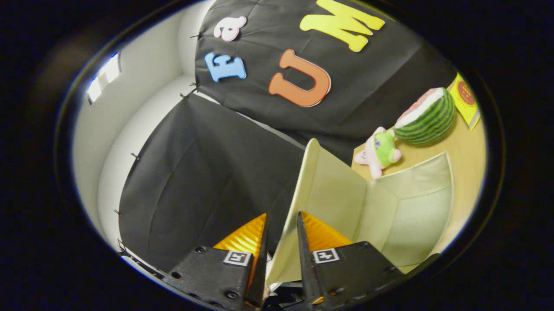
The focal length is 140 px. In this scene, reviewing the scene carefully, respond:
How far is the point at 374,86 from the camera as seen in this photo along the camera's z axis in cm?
42.1

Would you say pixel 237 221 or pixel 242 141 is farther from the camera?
pixel 242 141

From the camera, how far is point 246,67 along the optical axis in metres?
0.619

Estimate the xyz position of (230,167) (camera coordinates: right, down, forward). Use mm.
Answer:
(-345, 85, 918)

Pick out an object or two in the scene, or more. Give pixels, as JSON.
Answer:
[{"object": "bench", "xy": [465, 142]}]

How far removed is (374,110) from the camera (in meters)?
0.515

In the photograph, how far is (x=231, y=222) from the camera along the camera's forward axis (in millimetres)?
806

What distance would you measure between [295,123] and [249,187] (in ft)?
1.837

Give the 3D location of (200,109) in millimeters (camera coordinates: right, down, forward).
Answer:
(-700, -473, 992)

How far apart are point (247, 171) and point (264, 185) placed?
15.9cm

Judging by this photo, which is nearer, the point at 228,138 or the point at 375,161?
the point at 375,161

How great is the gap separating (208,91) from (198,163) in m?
0.684

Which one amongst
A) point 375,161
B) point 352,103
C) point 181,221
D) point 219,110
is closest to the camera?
point 375,161

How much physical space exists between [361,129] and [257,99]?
65.3 centimetres

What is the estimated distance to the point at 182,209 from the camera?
2.396ft

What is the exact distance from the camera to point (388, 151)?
1.235 feet

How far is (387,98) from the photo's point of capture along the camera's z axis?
42.5 cm

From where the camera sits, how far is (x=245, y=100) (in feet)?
2.807
